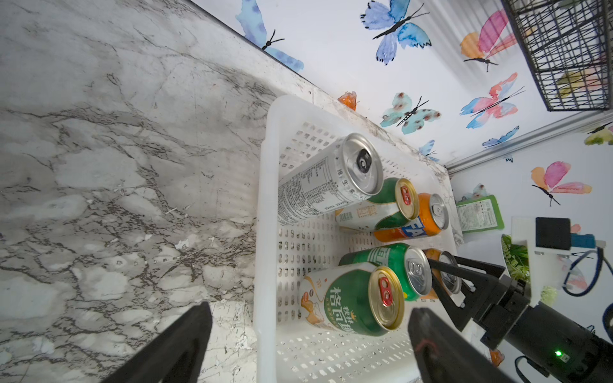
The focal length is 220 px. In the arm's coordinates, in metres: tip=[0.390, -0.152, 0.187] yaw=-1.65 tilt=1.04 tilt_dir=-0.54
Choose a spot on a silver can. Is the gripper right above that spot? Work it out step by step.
Silver can: at (339, 177)
Where the gripper would land: (249, 310)
Error right in the picture ≈ 0.049 m
Error up in the picture ≈ 0.091 m
Picture right, in the arm's axes = (cos(yaw), sin(yaw)) = (cos(-1.65), sin(-1.65)) = (-0.079, -0.997)
Picture up, in the arm's axes = (-sin(yaw), cos(yaw)) = (0.997, -0.079)
Move = error right × picture right + error up × picture up = 0.049 × (-0.079, -0.997) + 0.091 × (0.997, -0.079) = (0.087, -0.056) m
Goal = tip + move = (0.390, -0.152) + (0.087, -0.056) = (0.477, -0.208) m
Length of the move = √(0.087² + (-0.056)²) = 0.103 m
Lined up (within 0.02 m)? 0.103 ≥ 0.02, so no
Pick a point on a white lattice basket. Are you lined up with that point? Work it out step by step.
White lattice basket: at (303, 353)
Where the gripper would land: (249, 310)
Error right in the picture ≈ 0.087 m
Error up in the picture ≈ -0.041 m
Picture right, in the arm's axes = (cos(yaw), sin(yaw)) = (cos(-1.65), sin(-1.65)) = (-0.079, -0.997)
Picture up, in the arm's axes = (-sin(yaw), cos(yaw)) = (0.997, -0.079)
Move = error right × picture right + error up × picture up = 0.087 × (-0.079, -0.997) + (-0.041) × (0.997, -0.079) = (-0.048, -0.083) m
Goal = tip + move = (0.390, -0.152) + (-0.048, -0.083) = (0.342, -0.235) m
Length of the move = √((-0.048)² + (-0.083)²) = 0.096 m
Lined up (within 0.02 m)? 0.096 ≥ 0.02, so no
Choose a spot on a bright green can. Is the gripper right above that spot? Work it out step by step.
Bright green can: at (405, 258)
Where the gripper would land: (249, 310)
Error right in the picture ≈ 0.174 m
Error up in the picture ≈ 0.045 m
Picture right, in the arm's axes = (cos(yaw), sin(yaw)) = (cos(-1.65), sin(-1.65)) = (-0.079, -0.997)
Picture up, in the arm's axes = (-sin(yaw), cos(yaw)) = (0.997, -0.079)
Move = error right × picture right + error up × picture up = 0.174 × (-0.079, -0.997) + 0.045 × (0.997, -0.079) = (0.031, -0.177) m
Goal = tip + move = (0.390, -0.152) + (0.031, -0.177) = (0.421, -0.329) m
Length of the move = √(0.031² + (-0.177)²) = 0.180 m
Lined up (within 0.02 m)? 0.180 ≥ 0.02, so no
